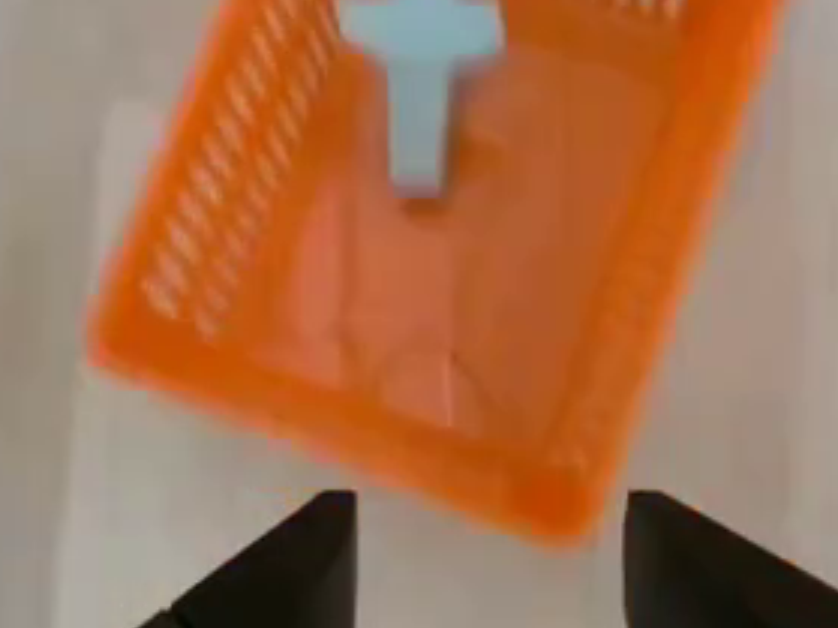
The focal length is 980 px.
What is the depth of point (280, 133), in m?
0.246
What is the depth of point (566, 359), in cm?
25.2
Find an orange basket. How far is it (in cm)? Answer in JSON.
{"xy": [425, 338], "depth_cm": 25.6}
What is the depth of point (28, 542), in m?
0.258
